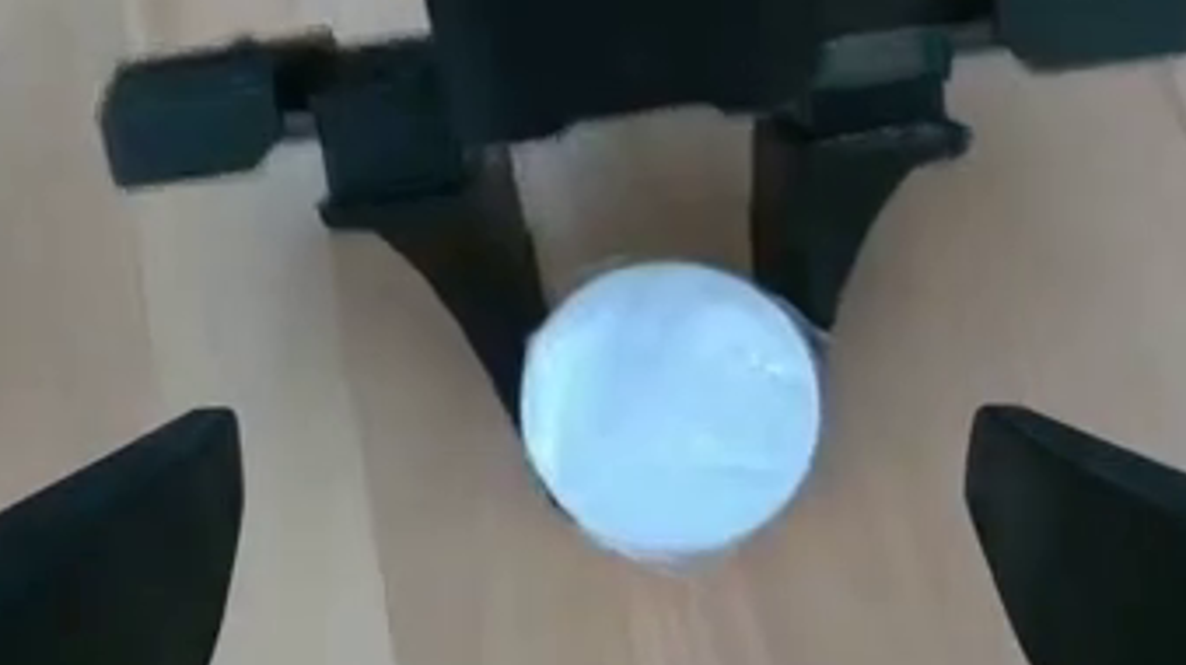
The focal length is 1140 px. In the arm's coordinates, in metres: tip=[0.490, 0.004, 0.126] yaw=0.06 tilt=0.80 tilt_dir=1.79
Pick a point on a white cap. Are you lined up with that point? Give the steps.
White cap: pixel (673, 404)
Where the gripper would land if it went straight down: (670, 631)
Gap right in the picture ≈ 0.006 m
Gap up in the picture ≈ 0.026 m
Picture right, in the arm's axes = (cos(yaw), sin(yaw)) = (cos(0.06), sin(0.06)) = (0.998, 0.060)
Picture up, in the arm's axes = (-sin(yaw), cos(yaw)) = (-0.060, 0.998)
Move = gap right · picture right + gap up · picture up = 0.006 · (0.998, 0.060) + 0.026 · (-0.060, 0.998) = (0.004, 0.026) m
Goal = tip + move = (0.490, 0.004) + (0.004, 0.026) = (0.494, 0.030) m
Distance to move = √(0.004² + 0.026²) = 0.026 m
Lined up (within 0.02 m)? 0.026 ≥ 0.02, so no
